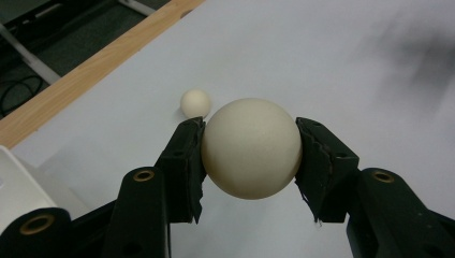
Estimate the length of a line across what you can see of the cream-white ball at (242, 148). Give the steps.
Actual size: about 3.9 cm
Opposite edges: (202, 148), (302, 148)
Size in pixels = 302 - 202 = 100 px
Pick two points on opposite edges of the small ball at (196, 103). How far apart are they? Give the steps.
Actual size: about 3.8 cm
Opposite edges: (180, 103), (210, 103)
Size in pixels = 210 - 180 = 30 px
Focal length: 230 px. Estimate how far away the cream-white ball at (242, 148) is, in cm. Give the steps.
Depth = focal length * actual size / size in pixels = 230 * 3.9 / 100 = 9.0 cm
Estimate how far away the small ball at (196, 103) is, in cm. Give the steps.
Depth = focal length * actual size / size in pixels = 230 * 3.8 / 30 = 29.1 cm
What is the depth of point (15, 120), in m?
0.370
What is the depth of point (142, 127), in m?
0.318
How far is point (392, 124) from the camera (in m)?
0.291
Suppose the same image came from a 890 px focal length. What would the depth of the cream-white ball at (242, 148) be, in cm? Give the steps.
Depth = focal length * actual size / size in pixels = 890 * 3.9 / 100 = 34.7 cm
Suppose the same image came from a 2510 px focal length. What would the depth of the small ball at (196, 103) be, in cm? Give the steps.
Depth = focal length * actual size / size in pixels = 2510 * 3.8 / 30 = 317.9 cm
